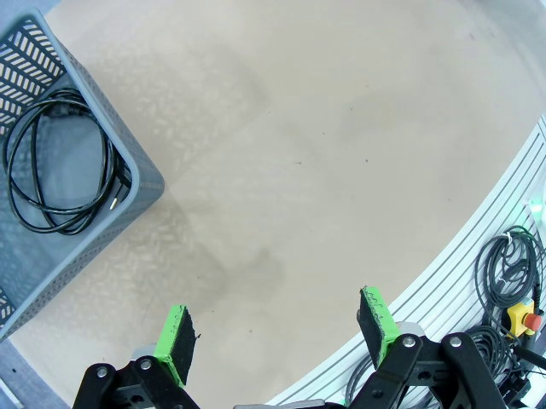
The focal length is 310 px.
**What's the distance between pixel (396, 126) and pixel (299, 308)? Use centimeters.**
about 24.7 cm

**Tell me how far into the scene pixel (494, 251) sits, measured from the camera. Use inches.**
about 20.8 in

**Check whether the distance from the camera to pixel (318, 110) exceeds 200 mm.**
yes

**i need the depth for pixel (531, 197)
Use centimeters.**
about 54.3 cm

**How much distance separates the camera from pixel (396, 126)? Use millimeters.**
about 345 mm

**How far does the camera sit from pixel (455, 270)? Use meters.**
about 0.530 m

